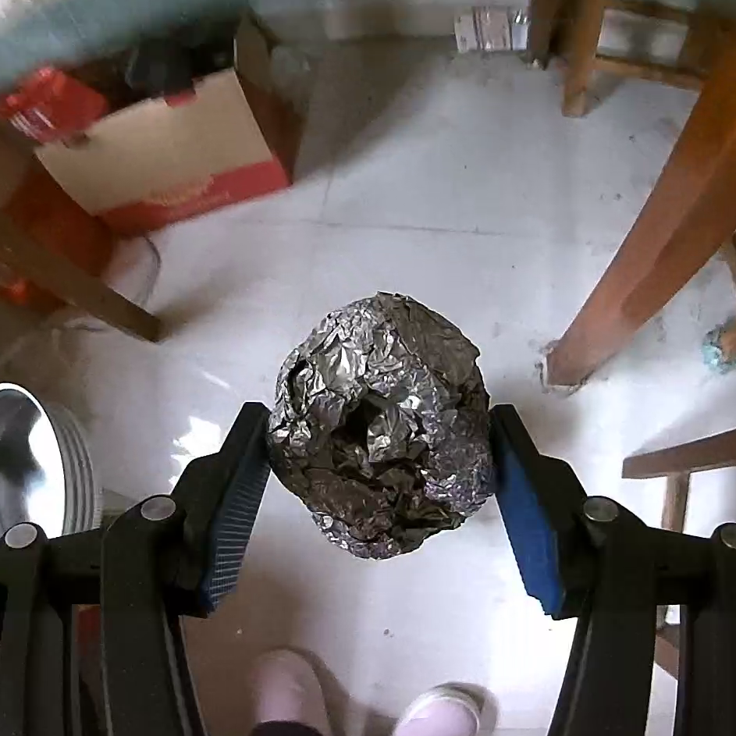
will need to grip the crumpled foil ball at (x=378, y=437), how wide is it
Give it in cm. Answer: 5.4 cm.
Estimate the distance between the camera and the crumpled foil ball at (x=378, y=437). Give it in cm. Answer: 9.9 cm.
